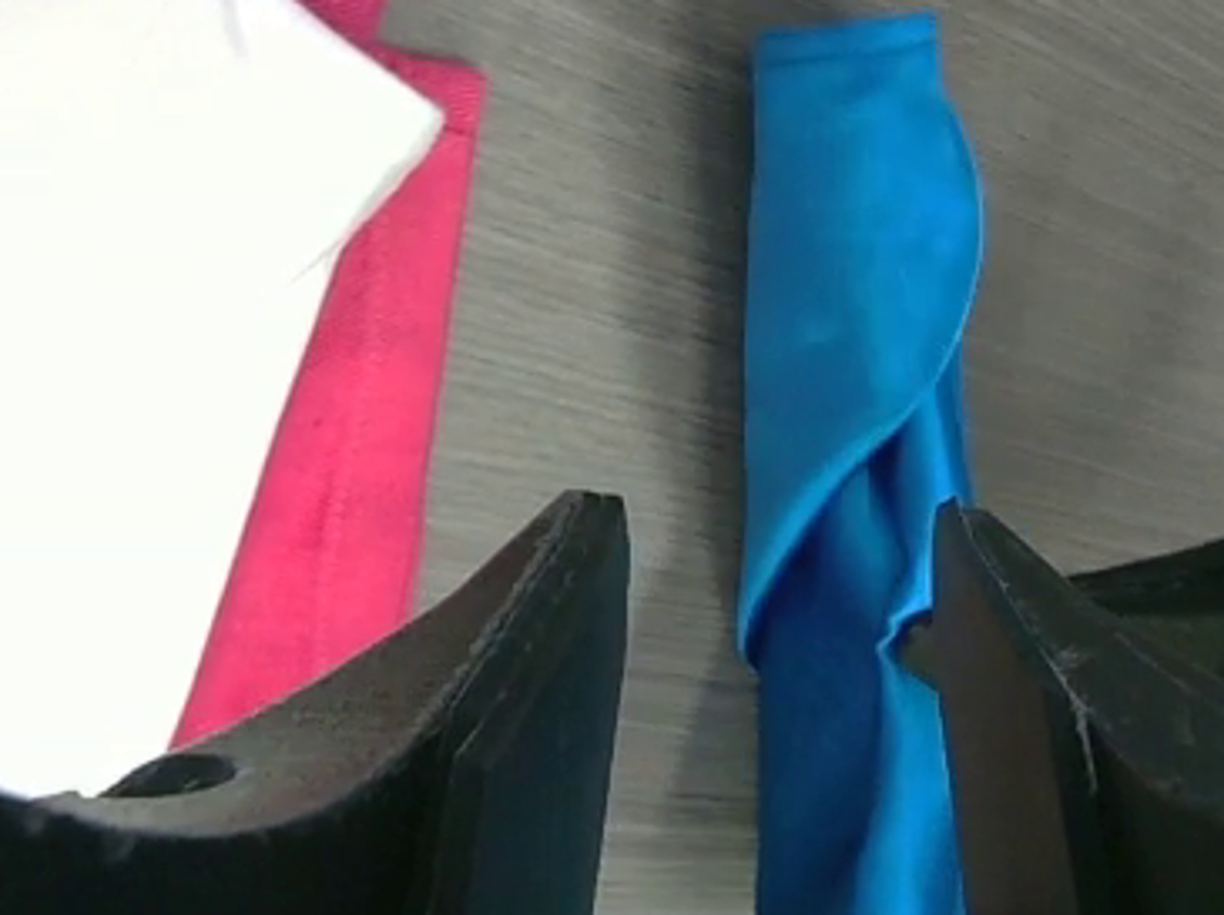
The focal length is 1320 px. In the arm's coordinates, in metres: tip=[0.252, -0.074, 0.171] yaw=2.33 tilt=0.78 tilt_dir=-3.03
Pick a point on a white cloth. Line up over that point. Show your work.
White cloth: at (31, 279)
Going straight down, the gripper lands at: (406, 271)
Offset right in the image ≈ -0.069 m
Offset up in the image ≈ 0.014 m
Image right, in the arm's axes = (cos(yaw), sin(yaw)) = (cos(2.33), sin(2.33)) = (-0.688, 0.725)
Image up, in the arm's axes = (-sin(yaw), cos(yaw)) = (-0.725, -0.688)
Move = offset right × image right + offset up × image up = -0.069 × (-0.688, 0.725) + 0.014 × (-0.725, -0.688) = (0.037, -0.060) m
Goal = tip + move = (0.252, -0.074) + (0.037, -0.060) = (0.289, -0.134) m
Length of the move = √(0.037² + (-0.060)²) = 0.070 m
Lined up already (within 0.02 m)? 0.070 ≥ 0.02, so no
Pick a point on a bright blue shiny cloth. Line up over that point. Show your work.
Bright blue shiny cloth: at (863, 202)
Going straight down, the gripper lands at: (406, 271)
Offset right in the image ≈ 0.080 m
Offset up in the image ≈ 0.015 m
Image right, in the arm's axes = (cos(yaw), sin(yaw)) = (cos(2.33), sin(2.33)) = (-0.688, 0.725)
Image up, in the arm's axes = (-sin(yaw), cos(yaw)) = (-0.725, -0.688)
Move = offset right × image right + offset up × image up = 0.080 × (-0.688, 0.725) + 0.015 × (-0.725, -0.688) = (-0.066, 0.048) m
Goal = tip + move = (0.252, -0.074) + (-0.066, 0.048) = (0.186, -0.026) m
Length of the move = √((-0.066)² + 0.048²) = 0.082 m
Lined up already (within 0.02 m)? 0.082 ≥ 0.02, so no
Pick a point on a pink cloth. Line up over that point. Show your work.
Pink cloth: at (320, 588)
Going straight down, the gripper lands at: (406, 271)
Offset right in the image ≈ -0.025 m
Offset up in the image ≈ -0.067 m
Image right, in the arm's axes = (cos(yaw), sin(yaw)) = (cos(2.33), sin(2.33)) = (-0.688, 0.725)
Image up, in the arm's axes = (-sin(yaw), cos(yaw)) = (-0.725, -0.688)
Move = offset right × image right + offset up × image up = -0.025 × (-0.688, 0.725) + (-0.067) × (-0.725, -0.688) = (0.066, 0.028) m
Goal = tip + move = (0.252, -0.074) + (0.066, 0.028) = (0.318, -0.046) m
Length of the move = √(0.066² + 0.028²) = 0.072 m
Lined up already (within 0.02 m)? 0.072 ≥ 0.02, so no
